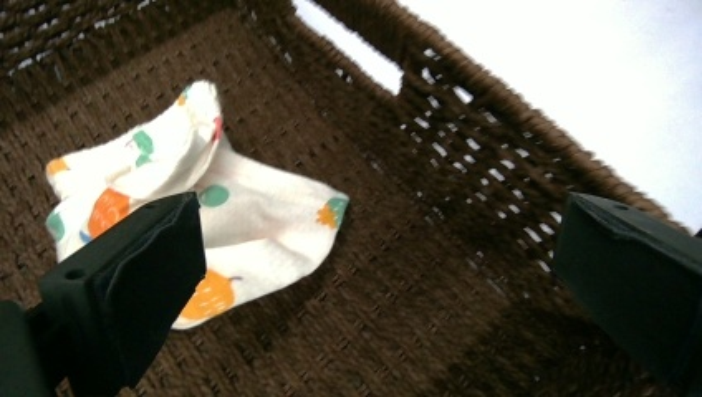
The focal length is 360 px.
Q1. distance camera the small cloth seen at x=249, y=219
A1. 0.210 m

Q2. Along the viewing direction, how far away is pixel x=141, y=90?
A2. 0.252 m

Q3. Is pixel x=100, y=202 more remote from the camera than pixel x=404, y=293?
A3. nope

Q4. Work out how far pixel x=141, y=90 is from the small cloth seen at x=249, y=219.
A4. 0.132 m

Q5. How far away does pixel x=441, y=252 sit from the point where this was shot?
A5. 0.214 m

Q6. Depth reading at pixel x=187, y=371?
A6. 0.189 m

